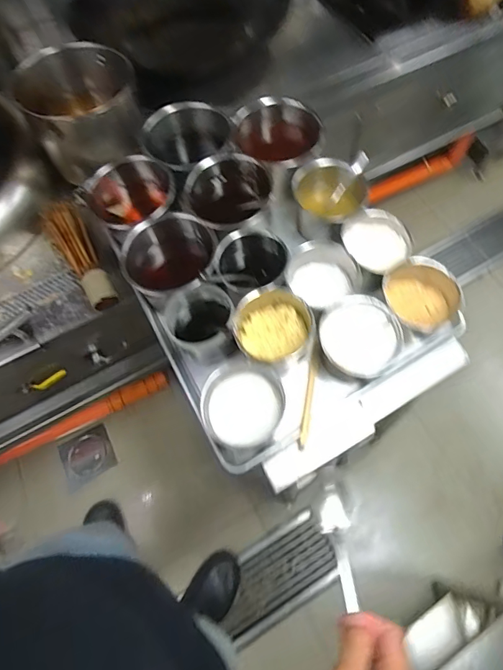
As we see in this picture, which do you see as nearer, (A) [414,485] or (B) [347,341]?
(B) [347,341]

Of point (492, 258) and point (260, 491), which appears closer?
point (260, 491)

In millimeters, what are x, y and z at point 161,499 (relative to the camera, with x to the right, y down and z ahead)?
(-269, 489, 1506)

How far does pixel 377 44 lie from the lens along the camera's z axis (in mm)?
1157

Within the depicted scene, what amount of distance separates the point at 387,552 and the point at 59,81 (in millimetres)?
1508

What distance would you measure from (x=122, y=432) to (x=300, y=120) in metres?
1.150

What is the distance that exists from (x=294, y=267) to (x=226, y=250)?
123 mm

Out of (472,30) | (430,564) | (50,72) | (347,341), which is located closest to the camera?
(347,341)

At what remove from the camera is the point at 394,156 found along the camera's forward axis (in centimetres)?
140.3

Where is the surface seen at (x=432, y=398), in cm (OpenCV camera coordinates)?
(61.7, 20.5, 154.2)

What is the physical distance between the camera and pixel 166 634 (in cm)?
45.0

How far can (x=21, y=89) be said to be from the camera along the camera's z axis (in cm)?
101.3

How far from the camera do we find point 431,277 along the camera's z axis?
2.376 feet

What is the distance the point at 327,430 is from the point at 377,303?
8.42 inches

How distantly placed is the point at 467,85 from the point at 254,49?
28.27 inches

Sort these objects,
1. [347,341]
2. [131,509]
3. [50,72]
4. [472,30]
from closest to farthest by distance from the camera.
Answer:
[347,341]
[50,72]
[472,30]
[131,509]

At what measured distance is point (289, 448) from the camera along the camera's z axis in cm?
72.4

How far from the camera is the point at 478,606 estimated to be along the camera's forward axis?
117.1 cm

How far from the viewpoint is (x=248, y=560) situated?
4.711ft

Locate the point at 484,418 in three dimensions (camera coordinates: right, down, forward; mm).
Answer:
(771, 266, 1500)

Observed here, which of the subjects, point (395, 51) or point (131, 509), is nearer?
point (395, 51)

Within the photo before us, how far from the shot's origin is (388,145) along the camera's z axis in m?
1.348

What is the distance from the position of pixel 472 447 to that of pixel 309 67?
4.150 ft
